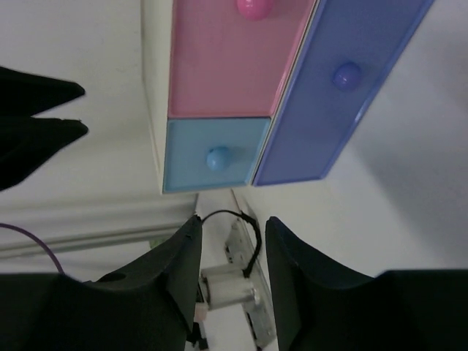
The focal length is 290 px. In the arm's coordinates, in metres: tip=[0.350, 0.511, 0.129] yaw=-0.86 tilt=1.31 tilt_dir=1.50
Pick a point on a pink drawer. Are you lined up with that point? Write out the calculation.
Pink drawer: at (231, 60)
Where the gripper would land if lowered vertically: (416, 201)
Offset right in the picture ≈ -0.025 m
Offset up in the picture ≈ 0.087 m
Picture right, in the arm's axes = (cos(yaw), sin(yaw)) = (cos(-0.86), sin(-0.86)) = (0.652, -0.758)
Picture up, in the arm's axes = (-sin(yaw), cos(yaw)) = (0.758, 0.652)
Move = offset right × picture right + offset up × picture up = -0.025 × (0.652, -0.758) + 0.087 × (0.758, 0.652) = (0.050, 0.076) m
New position = tip + move = (0.350, 0.511) + (0.050, 0.076) = (0.400, 0.587) m
Length of the move = √(0.050² + 0.076²) = 0.091 m
Lined up (within 0.02 m)? 0.091 ≥ 0.02, so no
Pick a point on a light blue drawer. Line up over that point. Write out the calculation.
Light blue drawer: at (213, 153)
Where the gripper would land if lowered vertically: (416, 201)
Offset right in the picture ≈ -0.071 m
Offset up in the picture ≈ 0.034 m
Picture right, in the arm's axes = (cos(yaw), sin(yaw)) = (cos(-0.86), sin(-0.86)) = (0.652, -0.758)
Picture up, in the arm's axes = (-sin(yaw), cos(yaw)) = (0.758, 0.652)
Move = offset right × picture right + offset up × picture up = -0.071 × (0.652, -0.758) + 0.034 × (0.758, 0.652) = (-0.021, 0.076) m
New position = tip + move = (0.350, 0.511) + (-0.021, 0.076) = (0.329, 0.587) m
Length of the move = √((-0.021)² + 0.076²) = 0.079 m
Lined up already (within 0.02 m)? 0.079 ≥ 0.02, so no
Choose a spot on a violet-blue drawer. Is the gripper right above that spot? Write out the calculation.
Violet-blue drawer: at (356, 39)
Where the gripper would land if lowered vertically: (416, 201)
Offset right in the picture ≈ -0.011 m
Offset up in the picture ≈ 0.105 m
Picture right, in the arm's axes = (cos(yaw), sin(yaw)) = (cos(-0.86), sin(-0.86)) = (0.652, -0.758)
Picture up, in the arm's axes = (-sin(yaw), cos(yaw)) = (0.758, 0.652)
Move = offset right × picture right + offset up × picture up = -0.011 × (0.652, -0.758) + 0.105 × (0.758, 0.652) = (0.072, 0.077) m
New position = tip + move = (0.350, 0.511) + (0.072, 0.077) = (0.422, 0.588) m
Length of the move = √(0.072² + 0.077²) = 0.105 m
Lined up (within 0.02 m)? 0.105 ≥ 0.02, so no
